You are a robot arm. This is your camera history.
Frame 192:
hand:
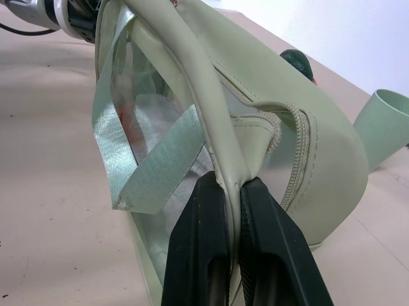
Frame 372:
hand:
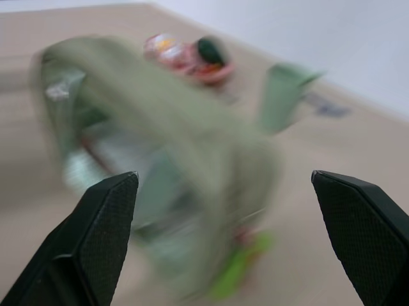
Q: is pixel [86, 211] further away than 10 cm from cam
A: no
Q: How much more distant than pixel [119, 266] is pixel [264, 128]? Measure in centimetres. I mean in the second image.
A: about 36.1 cm
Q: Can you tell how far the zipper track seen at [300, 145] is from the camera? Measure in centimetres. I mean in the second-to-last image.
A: about 9.0 cm
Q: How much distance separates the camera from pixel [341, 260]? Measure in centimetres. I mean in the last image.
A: about 8.3 cm
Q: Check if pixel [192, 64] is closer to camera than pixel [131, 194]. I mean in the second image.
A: no
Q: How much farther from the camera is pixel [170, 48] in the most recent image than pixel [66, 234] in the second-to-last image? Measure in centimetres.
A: 34.9 cm
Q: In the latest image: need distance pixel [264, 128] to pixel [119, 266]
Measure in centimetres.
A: about 39.4 cm
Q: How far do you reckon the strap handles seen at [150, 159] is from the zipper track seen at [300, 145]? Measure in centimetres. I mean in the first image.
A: about 5.9 cm
